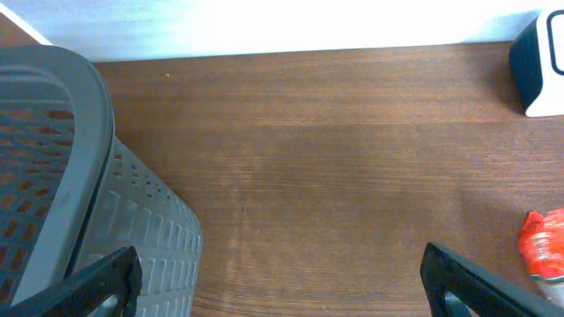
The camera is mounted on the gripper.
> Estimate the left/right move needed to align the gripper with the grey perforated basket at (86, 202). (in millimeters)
Left 96 mm.
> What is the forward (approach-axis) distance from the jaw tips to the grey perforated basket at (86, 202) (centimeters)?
4.5 cm.
